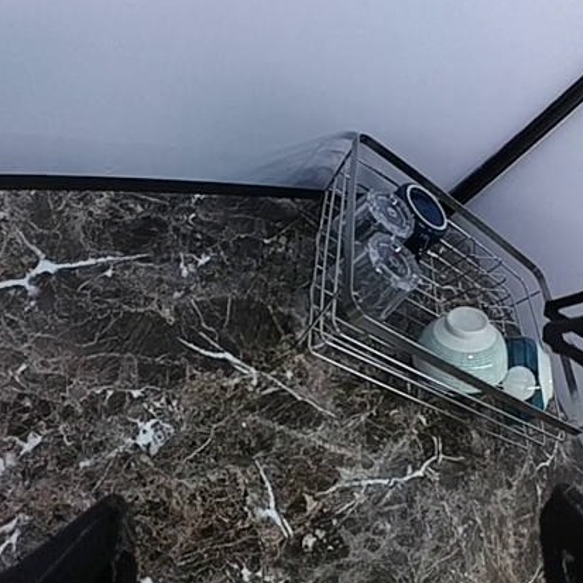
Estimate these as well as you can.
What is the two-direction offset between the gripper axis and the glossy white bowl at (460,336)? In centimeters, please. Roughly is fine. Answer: The gripper should go 14 cm right and 18 cm down.
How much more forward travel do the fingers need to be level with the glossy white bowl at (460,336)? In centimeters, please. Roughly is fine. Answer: Something like 36 cm.
